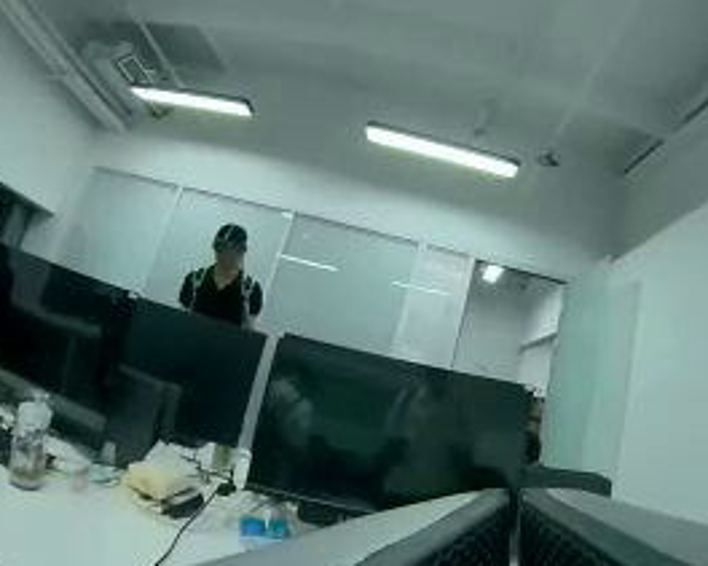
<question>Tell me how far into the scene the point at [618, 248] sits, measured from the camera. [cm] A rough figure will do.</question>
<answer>324 centimeters.</answer>
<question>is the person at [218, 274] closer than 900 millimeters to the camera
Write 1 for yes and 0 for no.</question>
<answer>0</answer>
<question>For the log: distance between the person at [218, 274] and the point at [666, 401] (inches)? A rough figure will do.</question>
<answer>100 inches.</answer>
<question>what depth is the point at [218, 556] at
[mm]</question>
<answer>721 millimeters.</answer>
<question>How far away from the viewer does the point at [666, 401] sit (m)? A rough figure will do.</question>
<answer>1.72 meters.</answer>
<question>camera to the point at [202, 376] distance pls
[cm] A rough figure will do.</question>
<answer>130 centimeters.</answer>
